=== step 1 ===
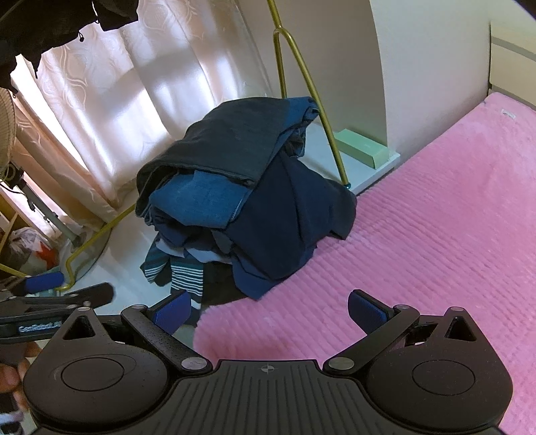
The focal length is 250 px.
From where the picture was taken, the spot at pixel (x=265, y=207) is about 465 mm away.
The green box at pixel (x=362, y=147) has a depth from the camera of 708 mm.
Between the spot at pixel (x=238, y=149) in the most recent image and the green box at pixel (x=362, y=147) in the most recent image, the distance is 445 mm.
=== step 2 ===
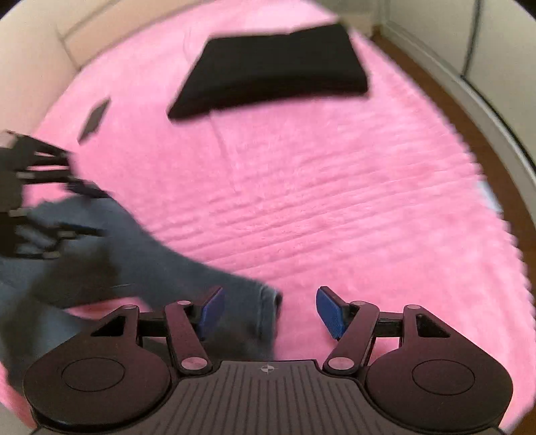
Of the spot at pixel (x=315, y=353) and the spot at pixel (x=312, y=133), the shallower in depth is the spot at pixel (x=315, y=353).
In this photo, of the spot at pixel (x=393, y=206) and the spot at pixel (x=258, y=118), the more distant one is the spot at pixel (x=258, y=118).
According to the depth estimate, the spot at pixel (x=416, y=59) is 1124 mm from the camera.
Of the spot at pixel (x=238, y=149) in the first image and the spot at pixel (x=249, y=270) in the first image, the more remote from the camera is the spot at pixel (x=249, y=270) in the first image.
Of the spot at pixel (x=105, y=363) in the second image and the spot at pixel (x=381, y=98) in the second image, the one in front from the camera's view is the spot at pixel (x=105, y=363) in the second image.
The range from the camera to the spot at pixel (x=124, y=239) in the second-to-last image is 835 mm.
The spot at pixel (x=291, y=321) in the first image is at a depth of 486 mm.
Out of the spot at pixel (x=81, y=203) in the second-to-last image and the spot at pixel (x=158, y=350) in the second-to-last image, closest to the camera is the spot at pixel (x=158, y=350) in the second-to-last image.
